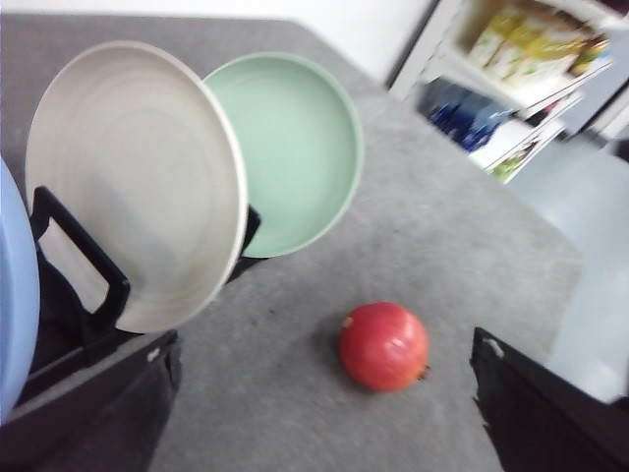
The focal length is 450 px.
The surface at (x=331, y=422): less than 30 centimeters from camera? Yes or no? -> No.
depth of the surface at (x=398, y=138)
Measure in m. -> About 0.842 meters.
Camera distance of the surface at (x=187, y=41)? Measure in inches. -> About 28.7 inches.
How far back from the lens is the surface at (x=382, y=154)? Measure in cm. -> About 76.7 centimeters.
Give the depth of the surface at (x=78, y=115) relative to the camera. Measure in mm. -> About 359 millimeters.
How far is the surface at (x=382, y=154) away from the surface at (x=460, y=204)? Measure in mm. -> About 157 millimeters.
